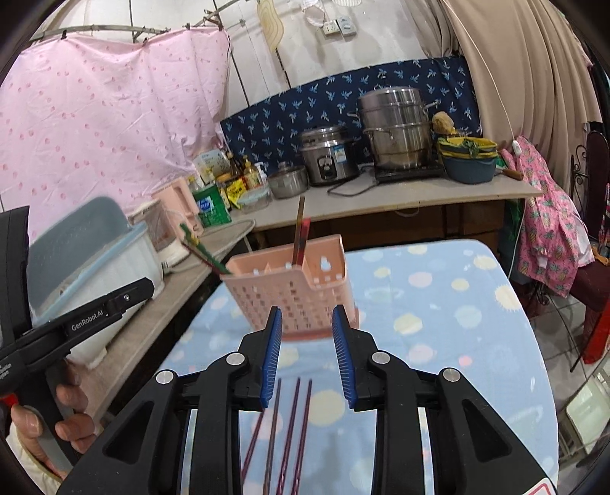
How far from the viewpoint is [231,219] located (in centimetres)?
99.1

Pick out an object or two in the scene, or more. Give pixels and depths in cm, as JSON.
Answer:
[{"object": "holder", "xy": [291, 293], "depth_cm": 33.3}, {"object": "chopsticks", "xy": [288, 436], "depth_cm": 23.6}]

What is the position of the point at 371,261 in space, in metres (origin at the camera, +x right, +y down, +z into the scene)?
(0.146, 0.011, 0.516)

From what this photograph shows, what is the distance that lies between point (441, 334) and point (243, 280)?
0.30m

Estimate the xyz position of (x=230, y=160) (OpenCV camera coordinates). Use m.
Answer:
(-0.414, -0.522, 1.177)

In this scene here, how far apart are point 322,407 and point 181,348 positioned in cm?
33.7

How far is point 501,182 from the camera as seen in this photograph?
2.025 ft

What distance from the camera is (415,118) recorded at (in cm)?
69.4

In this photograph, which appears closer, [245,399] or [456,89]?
[245,399]

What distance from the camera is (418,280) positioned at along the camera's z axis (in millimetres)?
413

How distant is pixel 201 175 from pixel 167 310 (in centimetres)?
93.3

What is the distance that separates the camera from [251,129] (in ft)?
3.99

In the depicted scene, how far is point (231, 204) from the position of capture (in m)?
1.15

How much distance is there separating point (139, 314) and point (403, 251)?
2.189 ft

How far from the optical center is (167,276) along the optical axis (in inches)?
24.75

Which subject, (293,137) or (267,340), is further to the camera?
(293,137)

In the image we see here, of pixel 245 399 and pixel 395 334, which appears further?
pixel 395 334

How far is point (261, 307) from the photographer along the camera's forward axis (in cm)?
35.9
